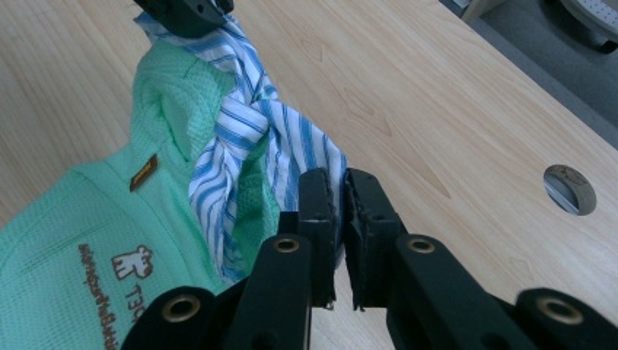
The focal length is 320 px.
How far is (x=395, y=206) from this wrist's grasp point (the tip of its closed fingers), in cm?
14.5

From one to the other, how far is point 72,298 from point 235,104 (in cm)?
16.5

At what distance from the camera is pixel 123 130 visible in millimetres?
241

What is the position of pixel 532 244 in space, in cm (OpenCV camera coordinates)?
(17.6, 5.4, 24.6)

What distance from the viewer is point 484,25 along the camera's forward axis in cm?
117.0

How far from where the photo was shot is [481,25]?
1.17 metres

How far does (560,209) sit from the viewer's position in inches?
10.37

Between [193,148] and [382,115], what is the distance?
19.0cm

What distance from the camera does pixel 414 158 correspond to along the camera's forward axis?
10.47 inches

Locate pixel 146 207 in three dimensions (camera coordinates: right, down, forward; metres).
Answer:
(-0.105, 0.021, 0.205)

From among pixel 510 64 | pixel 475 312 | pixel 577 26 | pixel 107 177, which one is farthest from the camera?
pixel 577 26

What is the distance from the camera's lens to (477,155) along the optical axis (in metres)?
0.28

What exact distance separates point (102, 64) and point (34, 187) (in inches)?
4.49

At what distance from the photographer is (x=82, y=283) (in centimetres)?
18.2

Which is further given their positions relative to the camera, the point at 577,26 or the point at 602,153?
the point at 577,26

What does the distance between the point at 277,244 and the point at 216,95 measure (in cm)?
8.1

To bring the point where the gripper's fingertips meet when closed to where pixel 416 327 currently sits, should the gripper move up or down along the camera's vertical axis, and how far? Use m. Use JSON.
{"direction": "down", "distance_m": 0.022}

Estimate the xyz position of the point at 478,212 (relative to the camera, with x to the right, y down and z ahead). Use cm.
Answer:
(13.7, 2.9, 25.2)

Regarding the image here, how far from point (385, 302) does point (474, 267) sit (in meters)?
0.19

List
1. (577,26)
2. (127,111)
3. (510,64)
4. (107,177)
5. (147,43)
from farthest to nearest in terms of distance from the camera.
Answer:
(577,26), (510,64), (147,43), (127,111), (107,177)

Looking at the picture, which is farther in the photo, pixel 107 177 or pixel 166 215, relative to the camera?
pixel 107 177

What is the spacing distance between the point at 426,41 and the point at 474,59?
54mm

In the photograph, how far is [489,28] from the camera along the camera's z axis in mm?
1165

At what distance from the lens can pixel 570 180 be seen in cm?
27.9

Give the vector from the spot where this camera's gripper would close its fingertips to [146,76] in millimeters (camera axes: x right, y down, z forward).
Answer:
(-80, -52, 27)

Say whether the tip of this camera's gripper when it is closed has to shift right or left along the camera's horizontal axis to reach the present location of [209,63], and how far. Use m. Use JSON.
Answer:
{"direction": "left", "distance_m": 0.048}

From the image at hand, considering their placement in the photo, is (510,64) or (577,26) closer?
(510,64)
